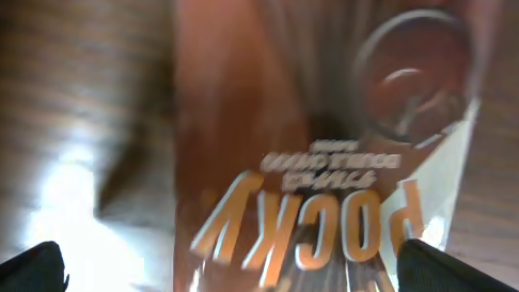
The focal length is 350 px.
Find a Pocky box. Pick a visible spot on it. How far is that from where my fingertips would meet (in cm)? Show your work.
Where the fingertips would meet: pixel (225, 268), depth ≈ 9.5 cm
Pocky box: pixel (334, 39), depth ≈ 10.0 cm
Ahead = object depth - fingertip depth = 10.0 - 9.5 = 0.5 cm
Right of the fingertips ≈ 3.1 cm
Down from the fingertips ≈ -6.4 cm
Straight-line distance = √(ahead² + right² + down²) = √(0.5² + 3.1² + (-6.4)²) = 7.1 cm
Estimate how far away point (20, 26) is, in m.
0.098
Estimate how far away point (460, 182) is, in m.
0.116
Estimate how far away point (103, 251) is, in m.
0.116
